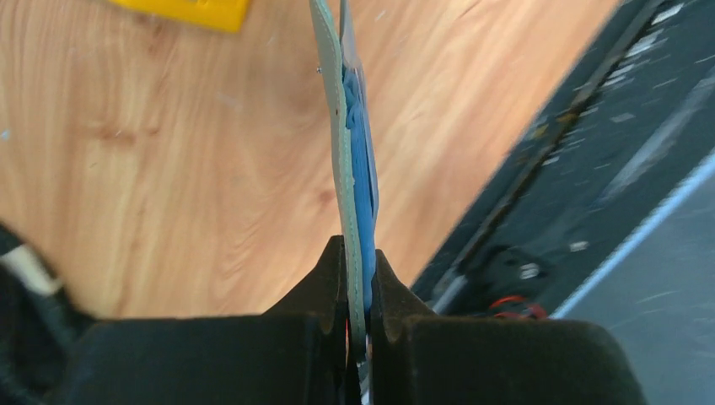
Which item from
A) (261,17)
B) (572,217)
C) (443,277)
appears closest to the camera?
(261,17)

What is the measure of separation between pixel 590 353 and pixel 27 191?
398mm

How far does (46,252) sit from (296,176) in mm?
243

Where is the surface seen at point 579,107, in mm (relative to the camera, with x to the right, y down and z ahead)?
(166, -76, 277)

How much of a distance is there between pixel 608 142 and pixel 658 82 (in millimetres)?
52

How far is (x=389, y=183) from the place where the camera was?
11.90 inches

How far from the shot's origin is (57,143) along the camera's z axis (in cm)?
27.7

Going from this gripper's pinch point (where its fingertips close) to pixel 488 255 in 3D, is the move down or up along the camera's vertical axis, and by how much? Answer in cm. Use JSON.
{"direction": "down", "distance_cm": 2.8}

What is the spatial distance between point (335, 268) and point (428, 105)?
193 mm

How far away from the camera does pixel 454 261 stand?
1.170 feet

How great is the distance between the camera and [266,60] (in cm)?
25.2

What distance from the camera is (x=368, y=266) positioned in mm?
102

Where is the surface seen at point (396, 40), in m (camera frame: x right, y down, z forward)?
(0.022, -0.114, 0.249)

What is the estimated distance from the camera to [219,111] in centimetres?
26.9

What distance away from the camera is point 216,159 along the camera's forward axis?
11.30 inches

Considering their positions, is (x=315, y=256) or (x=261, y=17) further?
(x=315, y=256)

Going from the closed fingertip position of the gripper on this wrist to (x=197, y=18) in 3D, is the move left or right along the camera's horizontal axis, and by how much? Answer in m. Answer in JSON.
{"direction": "left", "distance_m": 0.090}

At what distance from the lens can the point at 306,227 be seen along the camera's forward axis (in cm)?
32.2

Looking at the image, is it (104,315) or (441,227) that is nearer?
(441,227)

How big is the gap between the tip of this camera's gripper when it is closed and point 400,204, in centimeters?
16.7

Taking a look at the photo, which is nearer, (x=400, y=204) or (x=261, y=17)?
(x=261, y=17)

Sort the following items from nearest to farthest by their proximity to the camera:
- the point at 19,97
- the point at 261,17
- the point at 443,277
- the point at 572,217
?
the point at 261,17
the point at 19,97
the point at 572,217
the point at 443,277

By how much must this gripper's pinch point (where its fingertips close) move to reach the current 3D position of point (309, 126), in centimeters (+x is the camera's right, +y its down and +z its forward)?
(-4.0, -7.9, 12.7)

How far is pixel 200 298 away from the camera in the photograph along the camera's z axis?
358mm

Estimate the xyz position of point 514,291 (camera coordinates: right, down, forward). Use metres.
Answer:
(0.150, 0.085, 0.362)

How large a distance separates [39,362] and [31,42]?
0.266 meters

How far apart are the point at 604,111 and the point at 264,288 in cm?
33.1
